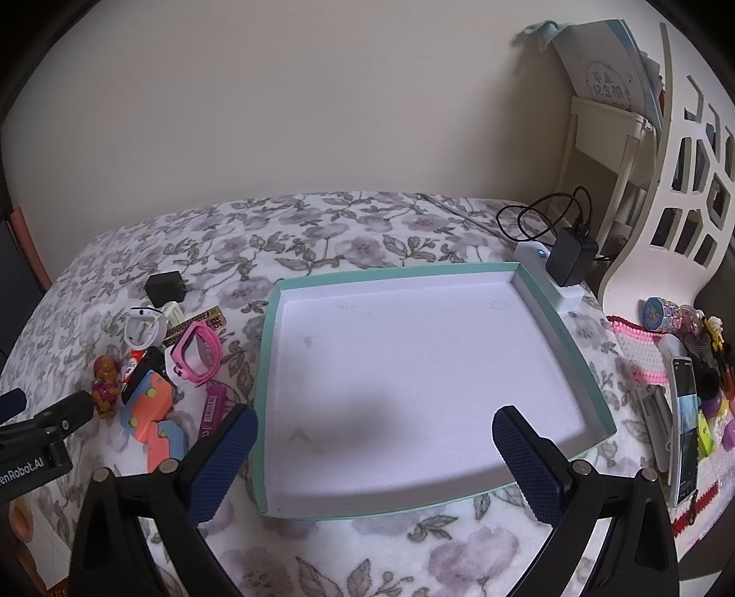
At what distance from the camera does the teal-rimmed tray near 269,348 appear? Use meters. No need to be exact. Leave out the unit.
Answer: 0.25
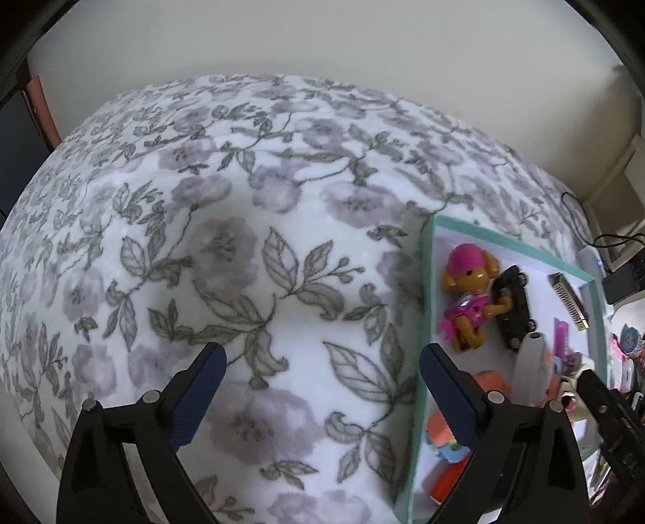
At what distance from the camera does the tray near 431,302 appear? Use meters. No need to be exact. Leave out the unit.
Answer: 0.15
